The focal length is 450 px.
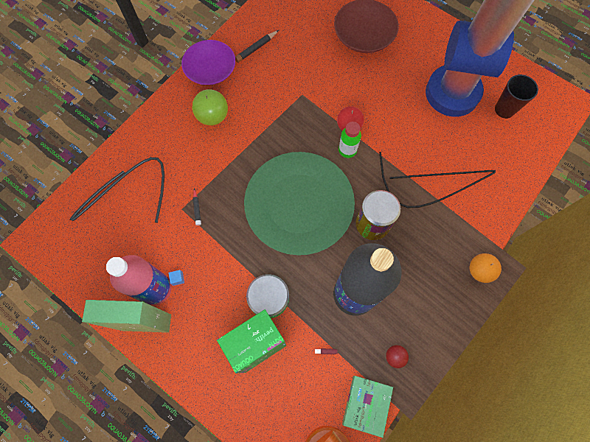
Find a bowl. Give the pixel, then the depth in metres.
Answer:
[366,26], 1.131 metres

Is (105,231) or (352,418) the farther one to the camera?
(105,231)

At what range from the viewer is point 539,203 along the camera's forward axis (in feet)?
6.051

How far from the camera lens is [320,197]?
0.983m

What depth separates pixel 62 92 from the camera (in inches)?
79.30

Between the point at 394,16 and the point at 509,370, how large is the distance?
890 millimetres

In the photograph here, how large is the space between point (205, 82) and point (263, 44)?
0.585ft

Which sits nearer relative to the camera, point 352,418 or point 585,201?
point 352,418

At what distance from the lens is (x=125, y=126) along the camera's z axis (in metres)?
1.044

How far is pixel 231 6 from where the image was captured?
2167mm

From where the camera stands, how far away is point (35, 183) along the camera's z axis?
1873 millimetres

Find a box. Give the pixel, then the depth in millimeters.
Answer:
(126, 316), 727 millimeters

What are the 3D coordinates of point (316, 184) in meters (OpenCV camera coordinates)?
(0.048, -0.081, 0.993)

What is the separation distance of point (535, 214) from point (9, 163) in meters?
2.211

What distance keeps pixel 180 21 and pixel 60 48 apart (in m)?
0.572

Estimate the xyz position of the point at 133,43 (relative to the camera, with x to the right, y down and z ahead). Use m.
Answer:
(-0.757, -0.834, 2.098)

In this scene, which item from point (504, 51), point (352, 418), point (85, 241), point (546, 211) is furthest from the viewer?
point (546, 211)

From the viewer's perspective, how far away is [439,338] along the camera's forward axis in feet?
2.925

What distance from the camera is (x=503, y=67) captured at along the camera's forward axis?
35.09 inches
